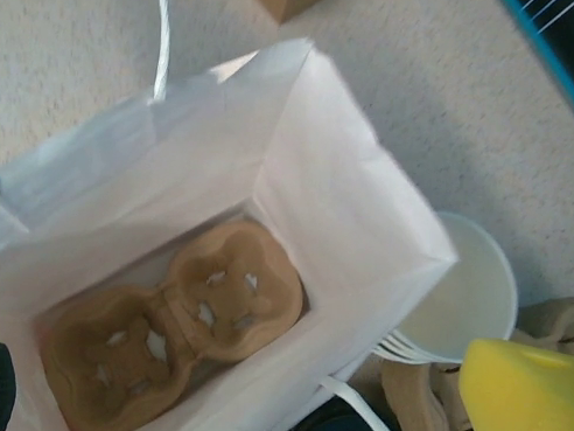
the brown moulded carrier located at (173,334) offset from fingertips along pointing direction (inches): 8.2
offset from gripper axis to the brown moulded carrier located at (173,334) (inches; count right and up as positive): (-1.8, -7.5)
